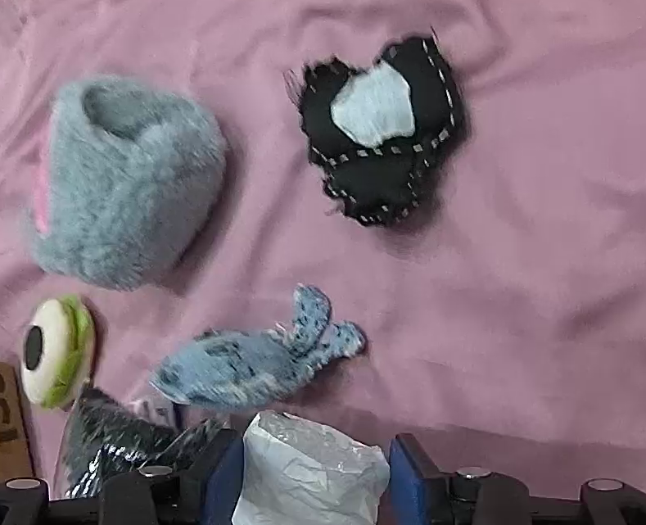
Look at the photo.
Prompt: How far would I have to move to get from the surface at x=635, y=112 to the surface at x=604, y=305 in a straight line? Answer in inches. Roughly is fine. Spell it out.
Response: Two inches

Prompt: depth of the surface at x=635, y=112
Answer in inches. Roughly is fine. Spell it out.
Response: Six inches

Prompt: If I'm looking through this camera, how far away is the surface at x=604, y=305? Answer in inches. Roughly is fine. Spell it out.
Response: Six inches

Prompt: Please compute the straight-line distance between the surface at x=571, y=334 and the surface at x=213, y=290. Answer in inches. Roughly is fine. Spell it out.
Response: Six inches

